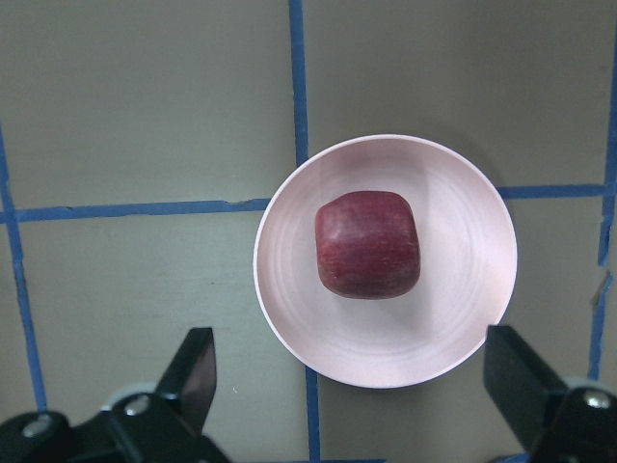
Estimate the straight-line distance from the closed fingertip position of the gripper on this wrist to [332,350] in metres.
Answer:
0.216

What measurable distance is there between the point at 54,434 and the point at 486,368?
12.1 centimetres

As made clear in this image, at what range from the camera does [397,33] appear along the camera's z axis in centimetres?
33.2

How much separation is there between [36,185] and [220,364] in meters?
0.209

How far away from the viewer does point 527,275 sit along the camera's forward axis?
0.368 metres

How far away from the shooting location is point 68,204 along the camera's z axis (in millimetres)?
362

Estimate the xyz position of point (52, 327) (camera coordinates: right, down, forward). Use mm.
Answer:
(-225, 83, 383)

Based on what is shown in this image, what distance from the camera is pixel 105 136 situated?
13.79 inches

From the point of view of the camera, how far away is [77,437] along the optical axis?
98mm

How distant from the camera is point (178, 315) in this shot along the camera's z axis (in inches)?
14.97

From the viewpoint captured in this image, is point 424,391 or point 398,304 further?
point 424,391

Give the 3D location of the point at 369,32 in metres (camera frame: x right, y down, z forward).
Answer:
(0.039, -0.145, 0.332)

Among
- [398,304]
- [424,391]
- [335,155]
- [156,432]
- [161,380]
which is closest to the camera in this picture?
[156,432]

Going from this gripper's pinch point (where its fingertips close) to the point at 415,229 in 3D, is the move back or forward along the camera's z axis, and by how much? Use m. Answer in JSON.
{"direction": "forward", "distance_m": 0.128}

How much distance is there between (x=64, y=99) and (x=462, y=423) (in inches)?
16.70

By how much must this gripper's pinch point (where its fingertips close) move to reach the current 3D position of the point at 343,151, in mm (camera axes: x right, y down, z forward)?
(8, -95, 169)

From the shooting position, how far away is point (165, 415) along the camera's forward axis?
100 mm

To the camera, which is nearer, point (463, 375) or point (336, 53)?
point (336, 53)

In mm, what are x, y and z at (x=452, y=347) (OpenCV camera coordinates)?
(109, 94, 360)

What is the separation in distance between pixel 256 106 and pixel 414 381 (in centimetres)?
24.7

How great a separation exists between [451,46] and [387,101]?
61 millimetres

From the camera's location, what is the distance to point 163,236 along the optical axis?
36.6 centimetres

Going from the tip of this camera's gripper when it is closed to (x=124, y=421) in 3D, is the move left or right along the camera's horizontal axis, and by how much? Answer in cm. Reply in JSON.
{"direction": "left", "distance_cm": 5.2}

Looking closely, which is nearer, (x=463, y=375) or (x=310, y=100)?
(x=310, y=100)

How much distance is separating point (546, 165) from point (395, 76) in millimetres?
136

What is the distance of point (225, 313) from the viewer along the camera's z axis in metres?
0.379

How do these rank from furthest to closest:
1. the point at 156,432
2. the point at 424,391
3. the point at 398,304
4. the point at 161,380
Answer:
the point at 424,391, the point at 398,304, the point at 161,380, the point at 156,432
